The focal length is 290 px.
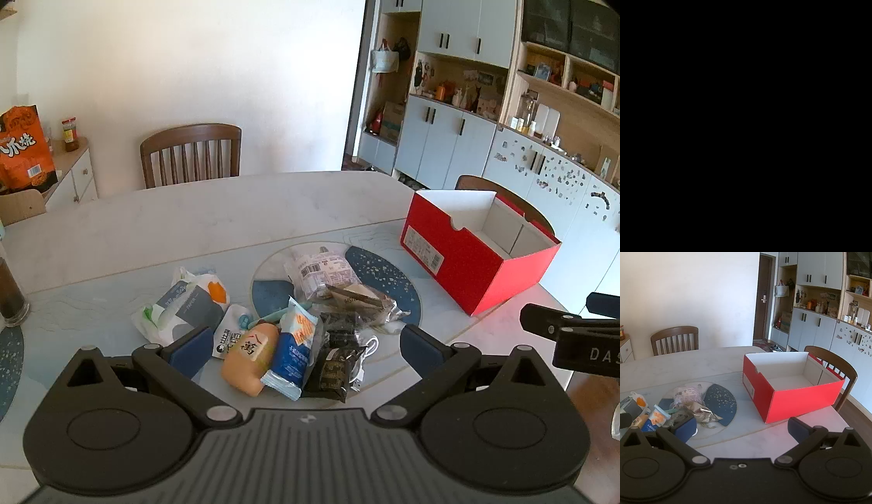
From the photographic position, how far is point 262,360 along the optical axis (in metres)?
0.25

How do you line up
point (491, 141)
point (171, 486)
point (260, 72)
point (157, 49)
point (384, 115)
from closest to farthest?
point (171, 486)
point (157, 49)
point (260, 72)
point (491, 141)
point (384, 115)

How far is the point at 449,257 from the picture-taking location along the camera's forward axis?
0.42m

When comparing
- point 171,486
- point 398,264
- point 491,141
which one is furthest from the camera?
point 491,141

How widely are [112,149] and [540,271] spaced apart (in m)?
1.50

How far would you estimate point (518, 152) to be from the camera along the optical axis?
1.56 m

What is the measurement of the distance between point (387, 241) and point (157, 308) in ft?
1.36

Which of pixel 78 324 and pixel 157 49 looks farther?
pixel 157 49

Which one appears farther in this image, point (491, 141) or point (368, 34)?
point (368, 34)

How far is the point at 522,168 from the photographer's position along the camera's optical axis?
61.87 inches

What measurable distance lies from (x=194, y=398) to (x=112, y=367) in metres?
0.04

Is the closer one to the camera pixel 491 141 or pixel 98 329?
pixel 98 329

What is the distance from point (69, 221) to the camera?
1.575 ft

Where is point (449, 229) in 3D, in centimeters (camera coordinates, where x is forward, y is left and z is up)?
(41.3, -22.2, 4.5)

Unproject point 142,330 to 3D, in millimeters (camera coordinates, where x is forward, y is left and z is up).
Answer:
(281, 184, -81)

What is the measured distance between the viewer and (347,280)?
1.259 feet

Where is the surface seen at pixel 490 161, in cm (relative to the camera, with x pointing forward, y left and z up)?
(180.5, -140.0, 74.0)

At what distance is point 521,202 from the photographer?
0.83m

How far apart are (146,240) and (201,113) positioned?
0.90 meters

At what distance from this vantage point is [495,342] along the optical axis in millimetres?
350

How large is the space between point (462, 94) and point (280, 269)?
8.878 feet

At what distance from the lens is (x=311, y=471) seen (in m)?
0.04

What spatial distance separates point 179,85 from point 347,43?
0.83 meters
